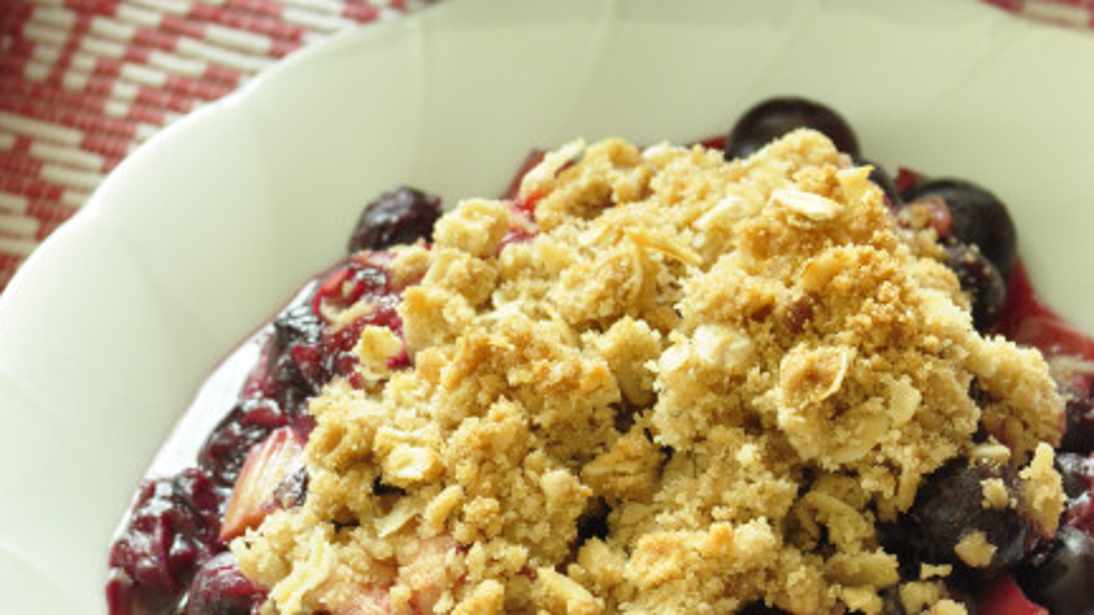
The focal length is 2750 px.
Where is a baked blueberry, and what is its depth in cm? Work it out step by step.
Position in the image: (968, 520)
Edge pixels: (912, 507), (1037, 537)
Size in the image = √((1037 − 912)² + (537 − 507)²) = 129 px
True size ≈ 1.4 cm
Depth = focal length × true size / size in the image = 2750 × 1.4 / 129 = 29.8 cm
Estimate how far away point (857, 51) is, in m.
0.368
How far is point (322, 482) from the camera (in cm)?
30.9
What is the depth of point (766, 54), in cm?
37.1
